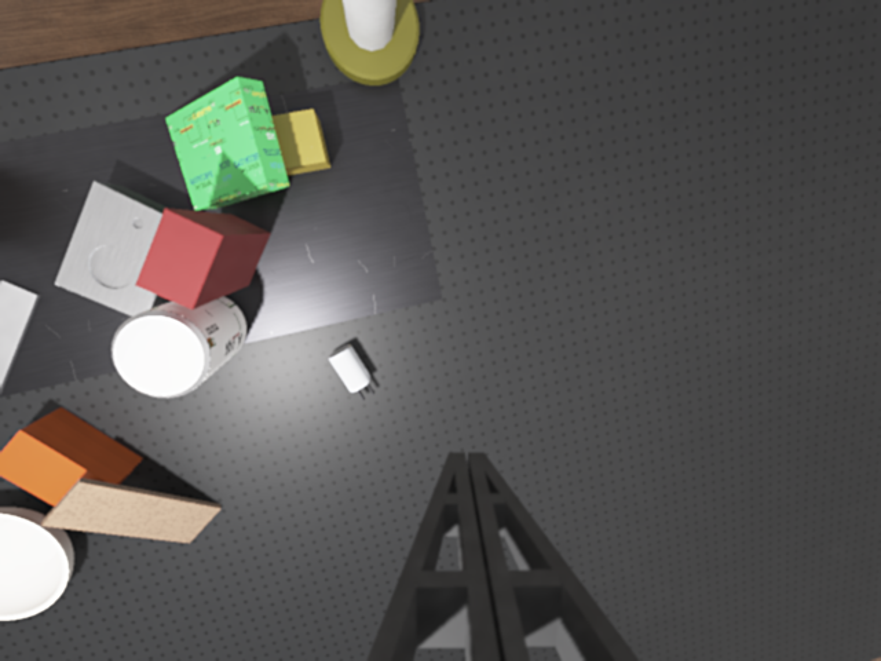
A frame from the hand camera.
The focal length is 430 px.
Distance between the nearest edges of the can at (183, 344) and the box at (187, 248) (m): 0.02
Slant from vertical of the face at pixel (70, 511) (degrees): 61
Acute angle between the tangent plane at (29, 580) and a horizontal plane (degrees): 40
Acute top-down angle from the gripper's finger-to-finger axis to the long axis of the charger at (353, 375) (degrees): 61
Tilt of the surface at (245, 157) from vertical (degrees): 51
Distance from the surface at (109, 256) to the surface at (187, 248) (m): 0.15
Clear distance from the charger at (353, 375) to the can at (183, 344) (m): 0.09
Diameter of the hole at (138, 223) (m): 0.01
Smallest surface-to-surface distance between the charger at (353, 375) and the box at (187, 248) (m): 0.11
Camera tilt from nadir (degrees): 15
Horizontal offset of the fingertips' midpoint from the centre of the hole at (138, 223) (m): 0.24
